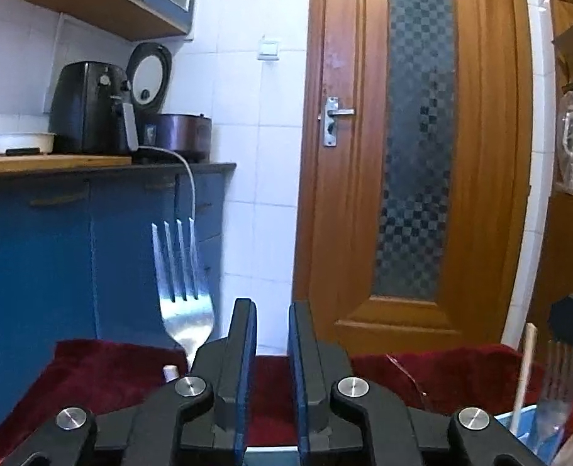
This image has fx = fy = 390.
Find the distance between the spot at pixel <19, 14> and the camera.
0.850 m
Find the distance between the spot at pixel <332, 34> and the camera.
1.267 m
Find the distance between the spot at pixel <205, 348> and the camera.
0.098 m
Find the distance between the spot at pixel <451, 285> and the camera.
1.345 m
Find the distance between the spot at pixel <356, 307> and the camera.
1.426 m
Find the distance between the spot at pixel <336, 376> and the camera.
0.088 m
